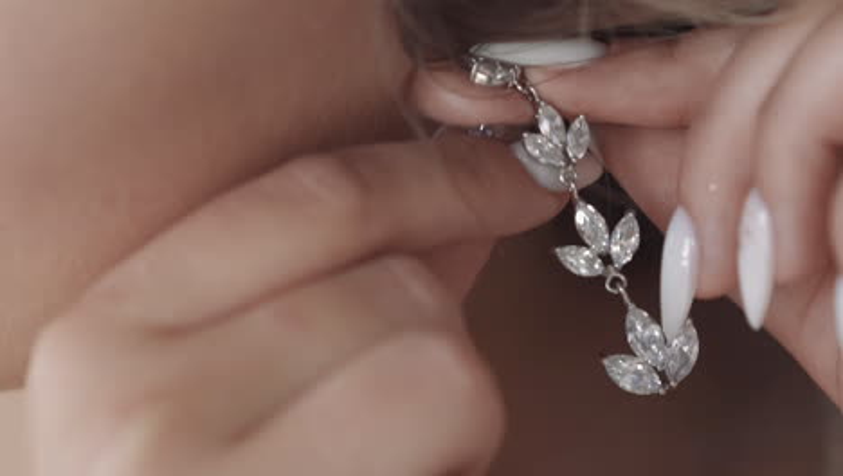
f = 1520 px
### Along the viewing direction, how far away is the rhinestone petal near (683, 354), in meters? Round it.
Somewhere near 0.23 meters.

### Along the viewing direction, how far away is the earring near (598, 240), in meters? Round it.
Somewhere near 0.24 meters.

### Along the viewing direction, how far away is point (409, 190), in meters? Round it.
Somewhere near 0.23 meters.

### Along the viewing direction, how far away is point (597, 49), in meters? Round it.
Somewhere near 0.23 meters.

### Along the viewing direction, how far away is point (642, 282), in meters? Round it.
Somewhere near 0.27 meters.

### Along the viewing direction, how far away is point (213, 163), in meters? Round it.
Somewhere near 0.22 meters.

